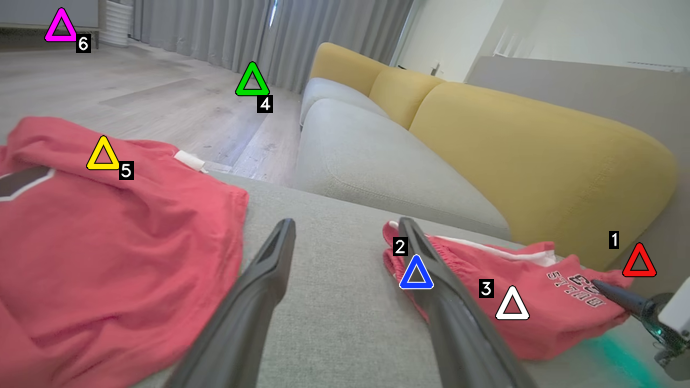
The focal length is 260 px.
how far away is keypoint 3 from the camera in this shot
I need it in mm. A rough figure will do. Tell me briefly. Close to 224 millimeters.
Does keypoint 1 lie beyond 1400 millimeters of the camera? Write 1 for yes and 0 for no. 0
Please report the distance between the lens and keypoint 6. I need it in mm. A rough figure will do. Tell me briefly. Roughly 1608 millimeters from the viewpoint.
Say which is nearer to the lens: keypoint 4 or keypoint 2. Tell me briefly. Keypoint 2.
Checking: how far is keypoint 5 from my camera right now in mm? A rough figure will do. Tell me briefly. Maybe 188 millimeters.
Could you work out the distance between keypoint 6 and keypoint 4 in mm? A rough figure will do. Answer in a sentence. It comes to 1756 millimeters.
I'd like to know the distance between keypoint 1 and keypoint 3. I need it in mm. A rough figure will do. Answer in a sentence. That's roughly 810 millimeters.
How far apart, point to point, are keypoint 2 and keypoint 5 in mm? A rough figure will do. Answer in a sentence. It's about 235 millimeters.
